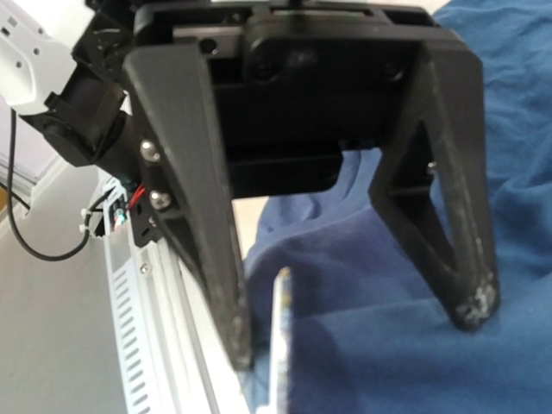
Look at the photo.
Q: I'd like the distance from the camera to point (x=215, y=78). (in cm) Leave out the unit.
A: 12.7
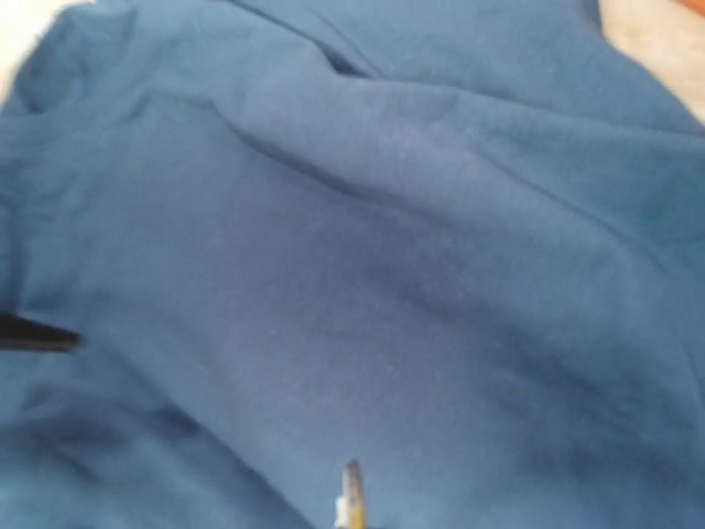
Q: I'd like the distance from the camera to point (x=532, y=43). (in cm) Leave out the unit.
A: 24.2
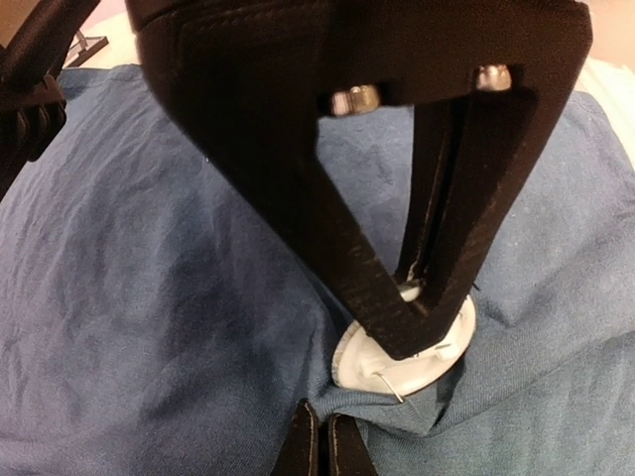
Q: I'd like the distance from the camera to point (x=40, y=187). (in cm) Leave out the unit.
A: 17.0
